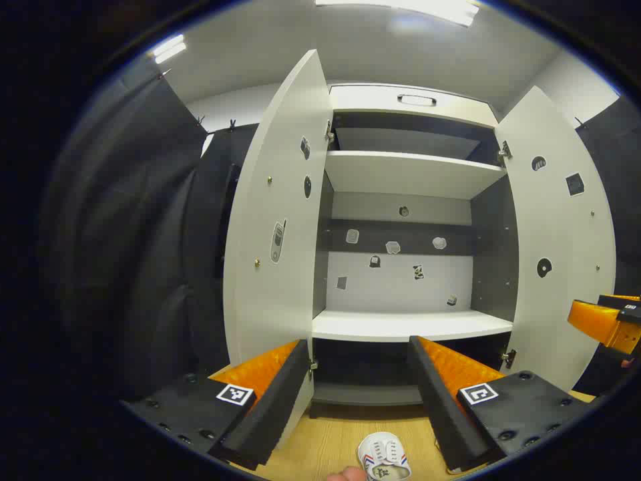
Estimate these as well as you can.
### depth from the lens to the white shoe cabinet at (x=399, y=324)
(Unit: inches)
17.0 inches

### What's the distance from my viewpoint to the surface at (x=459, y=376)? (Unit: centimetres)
7.2 centimetres

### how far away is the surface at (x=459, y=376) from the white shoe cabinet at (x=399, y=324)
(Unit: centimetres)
39.9 centimetres

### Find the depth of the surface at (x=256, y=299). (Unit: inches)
7.6 inches

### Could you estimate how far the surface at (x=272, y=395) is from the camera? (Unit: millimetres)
77 millimetres

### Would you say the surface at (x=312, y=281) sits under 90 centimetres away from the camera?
yes

